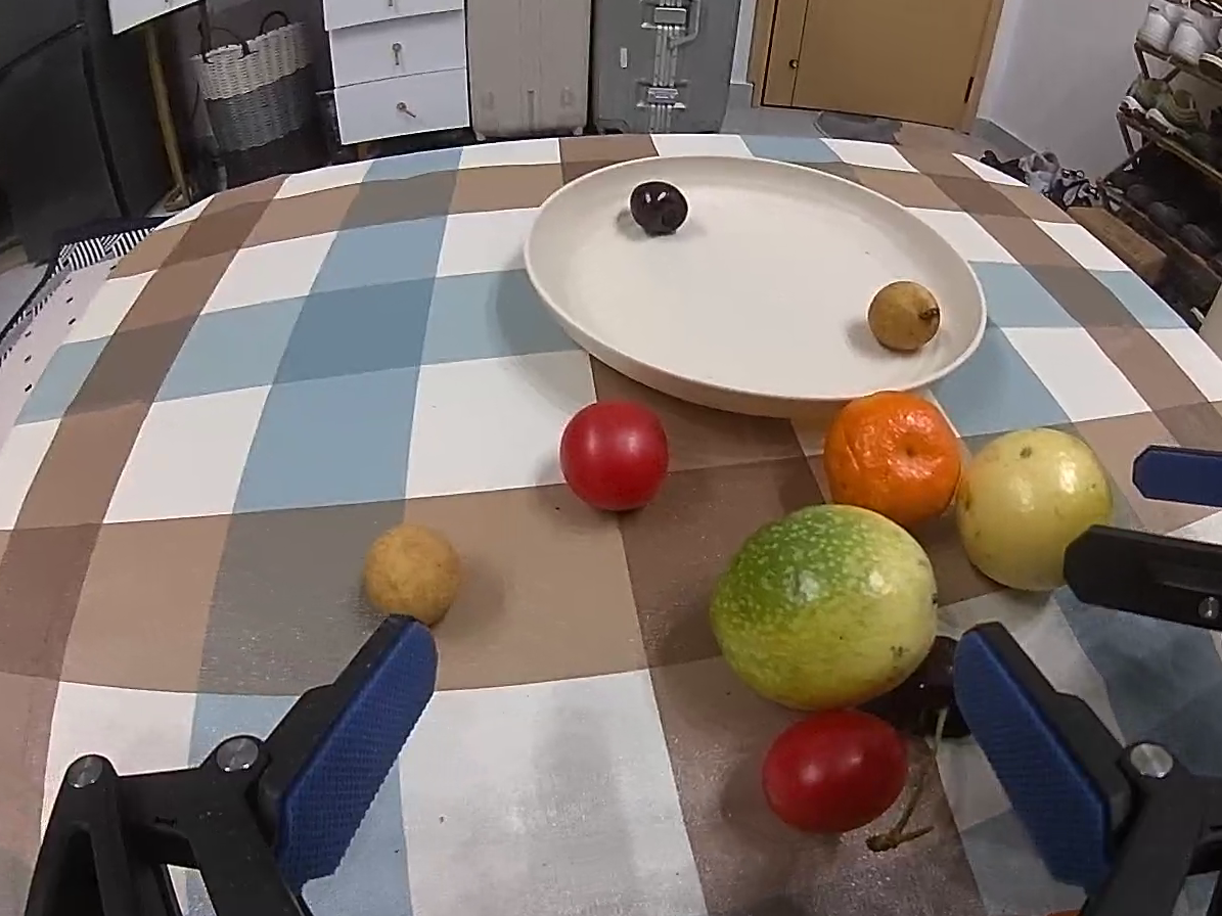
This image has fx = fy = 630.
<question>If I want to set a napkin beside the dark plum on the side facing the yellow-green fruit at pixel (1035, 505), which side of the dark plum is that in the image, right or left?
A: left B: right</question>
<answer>B</answer>
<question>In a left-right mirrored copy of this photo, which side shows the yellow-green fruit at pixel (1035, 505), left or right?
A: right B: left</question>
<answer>B</answer>
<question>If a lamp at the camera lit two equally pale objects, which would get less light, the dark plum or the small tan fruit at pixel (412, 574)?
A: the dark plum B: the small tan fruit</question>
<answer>A</answer>
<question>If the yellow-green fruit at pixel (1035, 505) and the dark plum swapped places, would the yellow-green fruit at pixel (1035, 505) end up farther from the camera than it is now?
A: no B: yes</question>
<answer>B</answer>
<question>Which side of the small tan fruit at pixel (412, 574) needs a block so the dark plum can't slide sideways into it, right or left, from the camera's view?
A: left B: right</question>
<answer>B</answer>
